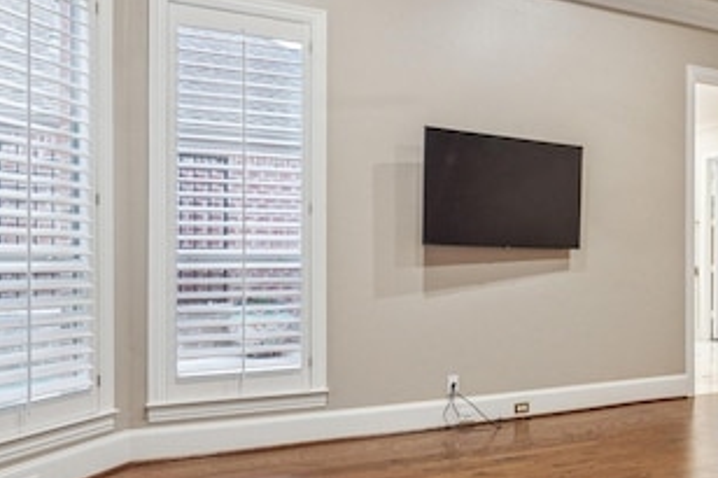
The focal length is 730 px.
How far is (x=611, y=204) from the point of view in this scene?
5048 mm

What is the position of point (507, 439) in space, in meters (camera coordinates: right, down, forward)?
(0.88, 1.18, 4.18)

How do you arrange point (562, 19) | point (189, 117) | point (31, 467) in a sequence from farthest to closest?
point (562, 19), point (189, 117), point (31, 467)

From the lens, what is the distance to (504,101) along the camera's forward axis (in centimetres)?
470

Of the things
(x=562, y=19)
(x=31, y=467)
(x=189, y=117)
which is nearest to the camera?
(x=31, y=467)

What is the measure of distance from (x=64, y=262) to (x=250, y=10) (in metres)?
1.62

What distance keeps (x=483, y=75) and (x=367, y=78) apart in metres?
0.81

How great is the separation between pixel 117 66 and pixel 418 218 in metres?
1.78

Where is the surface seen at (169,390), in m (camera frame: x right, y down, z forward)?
(-0.94, 0.78, 3.89)

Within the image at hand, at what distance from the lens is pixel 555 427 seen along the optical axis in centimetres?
443

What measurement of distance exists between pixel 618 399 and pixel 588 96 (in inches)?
84.4

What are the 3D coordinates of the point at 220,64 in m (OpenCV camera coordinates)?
(-0.70, -0.90, 4.00)

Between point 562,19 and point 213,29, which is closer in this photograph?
point 213,29

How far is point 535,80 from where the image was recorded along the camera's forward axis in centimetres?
480

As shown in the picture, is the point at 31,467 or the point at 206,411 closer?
the point at 31,467

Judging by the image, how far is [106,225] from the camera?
12.1ft

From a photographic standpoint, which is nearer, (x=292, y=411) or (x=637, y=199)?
(x=292, y=411)

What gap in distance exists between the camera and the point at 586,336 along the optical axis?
4.91 meters

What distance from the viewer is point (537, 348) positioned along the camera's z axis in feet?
15.6

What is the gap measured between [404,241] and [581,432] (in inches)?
62.4

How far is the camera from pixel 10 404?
10.6 ft

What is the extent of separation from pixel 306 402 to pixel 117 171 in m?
1.55

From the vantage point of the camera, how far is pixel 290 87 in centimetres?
414
